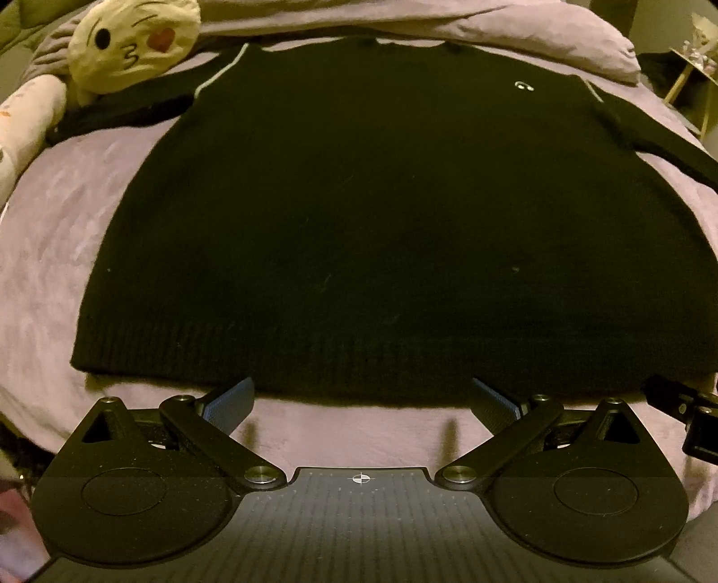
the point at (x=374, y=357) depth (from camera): 17 centimetres
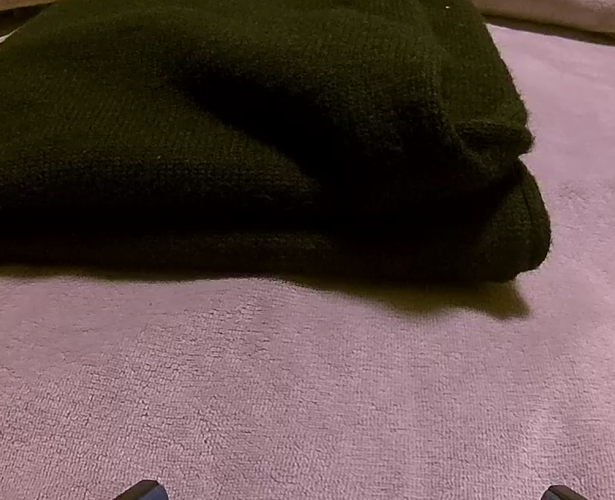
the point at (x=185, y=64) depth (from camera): 22 centimetres
